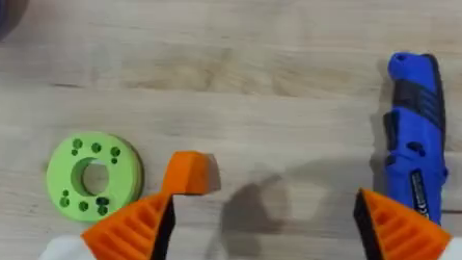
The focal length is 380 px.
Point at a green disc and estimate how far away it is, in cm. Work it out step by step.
Position in the image: (89, 147)
Edges: (51, 197), (133, 151)
Size in the image = sqrt((133 - 51)**2 + (197 - 151)**2) = 94 px
Physical size ~ 9.1 cm
Distance = focal length * physical size / size in the image = 380 * 9.1 / 94 = 36.8 cm
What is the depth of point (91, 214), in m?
0.364
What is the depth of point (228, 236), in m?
0.377
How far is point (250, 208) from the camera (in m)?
0.378
